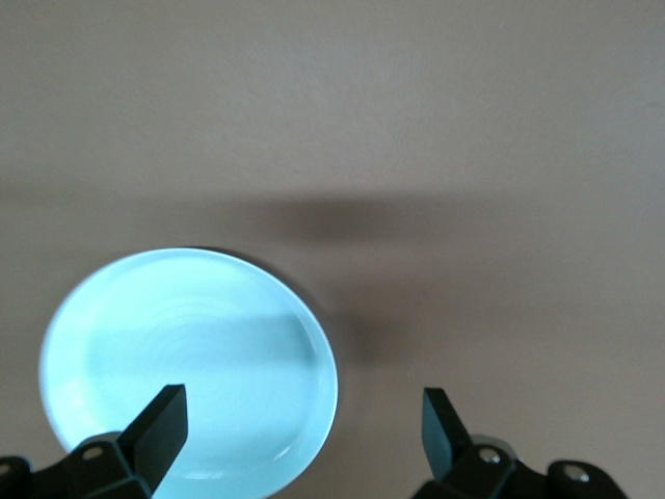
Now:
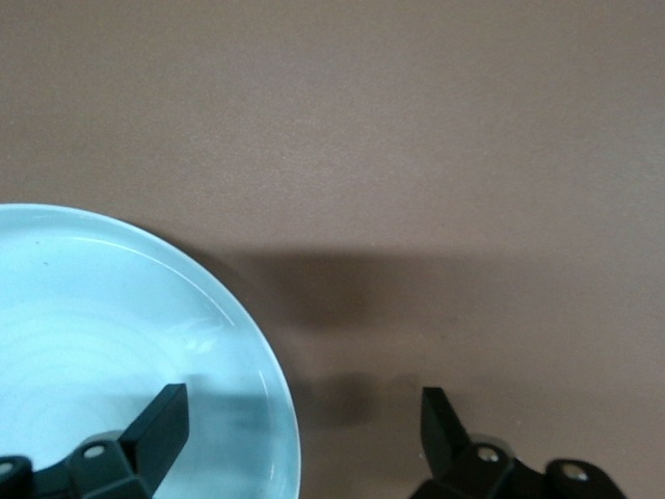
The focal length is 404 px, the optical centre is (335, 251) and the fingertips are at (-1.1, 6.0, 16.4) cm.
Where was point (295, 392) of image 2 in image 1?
[326, 327]
